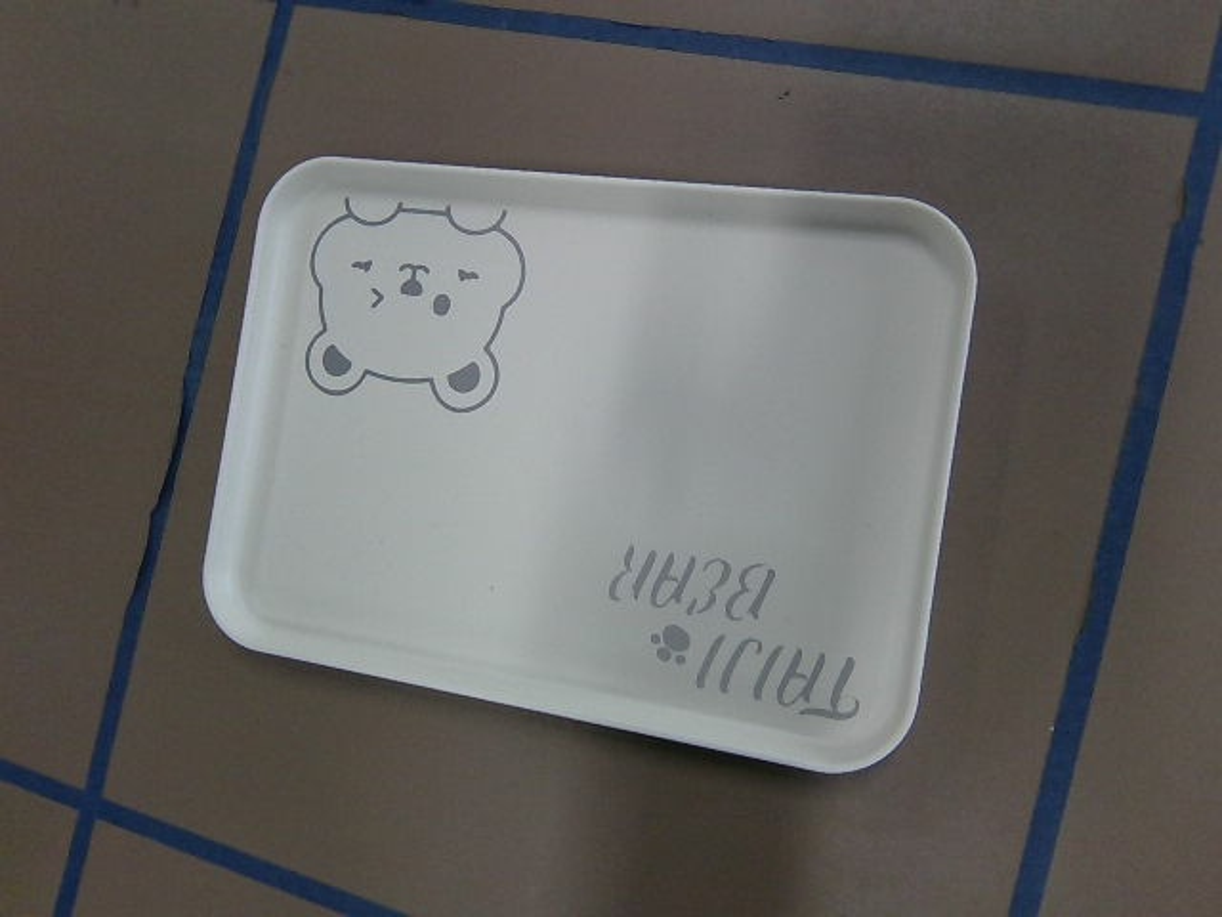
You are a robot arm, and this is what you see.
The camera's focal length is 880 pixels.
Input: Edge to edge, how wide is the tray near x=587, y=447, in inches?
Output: 12.1 inches
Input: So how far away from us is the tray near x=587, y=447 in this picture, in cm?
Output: 37.3 centimeters
